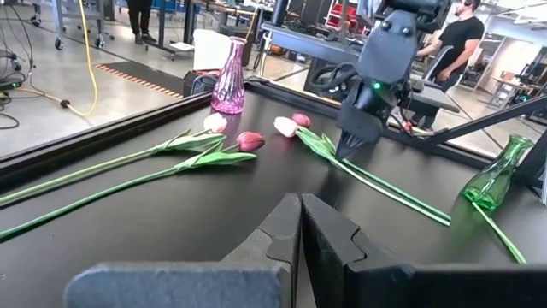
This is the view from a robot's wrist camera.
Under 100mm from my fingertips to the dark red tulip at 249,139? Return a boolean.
False

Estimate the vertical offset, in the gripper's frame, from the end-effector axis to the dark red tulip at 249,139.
Down by 68mm

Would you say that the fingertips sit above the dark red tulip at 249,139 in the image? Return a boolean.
False

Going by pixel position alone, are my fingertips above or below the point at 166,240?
Above

